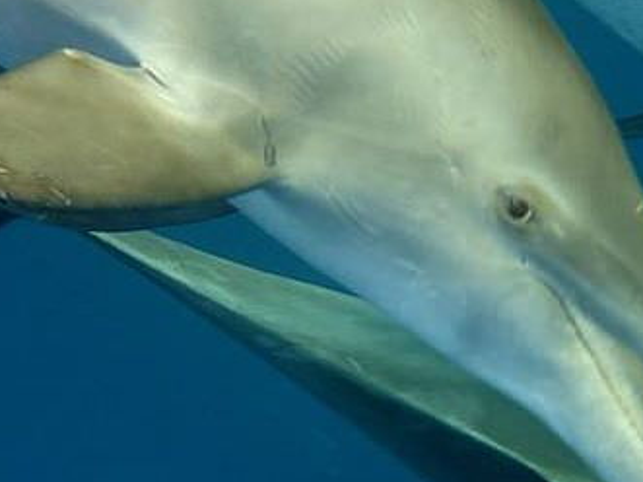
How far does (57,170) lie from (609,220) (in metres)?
1.08

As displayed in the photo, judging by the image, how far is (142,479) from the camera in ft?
36.3

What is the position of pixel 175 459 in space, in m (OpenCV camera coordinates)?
(-0.96, 1.45, 11.12)

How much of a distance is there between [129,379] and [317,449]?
1411 mm

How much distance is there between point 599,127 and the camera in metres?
3.32

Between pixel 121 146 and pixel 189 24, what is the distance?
323 mm

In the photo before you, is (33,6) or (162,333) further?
(162,333)

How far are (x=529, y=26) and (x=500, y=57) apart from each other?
0.10m

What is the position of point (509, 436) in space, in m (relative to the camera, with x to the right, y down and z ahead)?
(0.65, 0.67, 5.73)

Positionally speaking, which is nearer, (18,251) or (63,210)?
(63,210)

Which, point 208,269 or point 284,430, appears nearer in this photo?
point 208,269

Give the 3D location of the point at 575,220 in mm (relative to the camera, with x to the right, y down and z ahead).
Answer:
(493, -39, 3213)

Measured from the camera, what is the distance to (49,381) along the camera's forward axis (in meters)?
10.9

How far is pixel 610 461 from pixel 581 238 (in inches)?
17.2

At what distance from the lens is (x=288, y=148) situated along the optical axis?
10.6 ft

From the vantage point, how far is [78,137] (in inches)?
116

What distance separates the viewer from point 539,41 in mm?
3282

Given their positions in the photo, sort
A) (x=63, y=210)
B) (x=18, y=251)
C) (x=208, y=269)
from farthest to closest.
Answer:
(x=18, y=251)
(x=208, y=269)
(x=63, y=210)

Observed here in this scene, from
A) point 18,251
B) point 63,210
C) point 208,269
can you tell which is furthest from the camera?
point 18,251

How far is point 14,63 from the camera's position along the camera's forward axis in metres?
3.53

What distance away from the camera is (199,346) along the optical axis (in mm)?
11022

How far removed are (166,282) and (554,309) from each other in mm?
2253

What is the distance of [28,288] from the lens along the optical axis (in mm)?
10886
